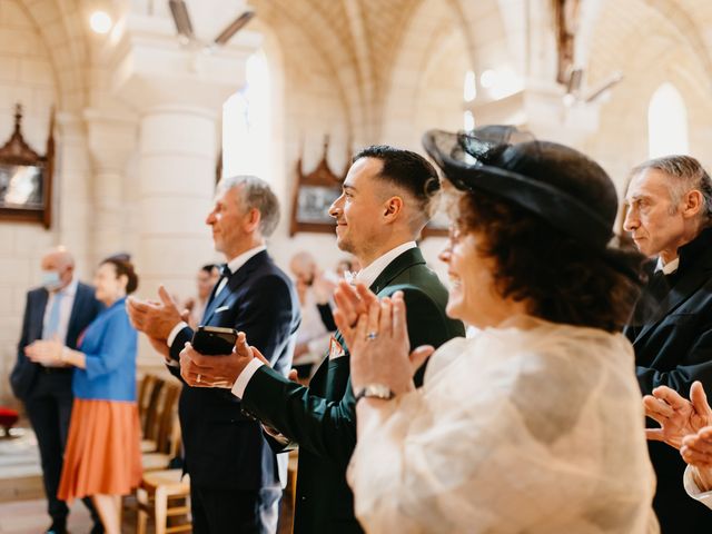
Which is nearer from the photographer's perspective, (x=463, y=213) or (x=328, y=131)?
(x=463, y=213)

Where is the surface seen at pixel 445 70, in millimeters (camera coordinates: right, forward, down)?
(1418, 11164, -3109)

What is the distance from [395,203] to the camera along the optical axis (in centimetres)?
192

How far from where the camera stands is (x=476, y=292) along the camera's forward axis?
3.91 feet

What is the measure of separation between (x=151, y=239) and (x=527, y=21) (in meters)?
3.69

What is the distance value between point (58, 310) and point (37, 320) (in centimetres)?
15

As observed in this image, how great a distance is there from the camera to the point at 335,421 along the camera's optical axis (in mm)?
1548

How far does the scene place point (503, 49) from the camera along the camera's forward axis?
6133mm

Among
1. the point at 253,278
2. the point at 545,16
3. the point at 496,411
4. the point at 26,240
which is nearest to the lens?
the point at 496,411

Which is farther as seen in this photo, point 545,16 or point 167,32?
point 545,16

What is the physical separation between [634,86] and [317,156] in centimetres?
606

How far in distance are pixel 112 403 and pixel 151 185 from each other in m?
1.53

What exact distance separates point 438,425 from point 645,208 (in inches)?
57.8

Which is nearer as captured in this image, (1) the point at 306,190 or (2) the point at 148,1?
(2) the point at 148,1

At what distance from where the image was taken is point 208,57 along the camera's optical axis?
4637 millimetres

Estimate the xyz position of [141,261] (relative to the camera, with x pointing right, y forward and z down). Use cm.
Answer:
(-147, 484, -3)

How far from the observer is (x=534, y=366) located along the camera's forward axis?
40.5 inches

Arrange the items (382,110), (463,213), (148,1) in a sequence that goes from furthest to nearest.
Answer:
(382,110), (148,1), (463,213)

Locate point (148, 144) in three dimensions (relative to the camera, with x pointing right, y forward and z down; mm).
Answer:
(-1408, 4785, -834)

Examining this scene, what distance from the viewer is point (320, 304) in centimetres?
550

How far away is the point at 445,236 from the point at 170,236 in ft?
21.6

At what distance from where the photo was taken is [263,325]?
249 centimetres

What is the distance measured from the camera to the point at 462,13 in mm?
6410
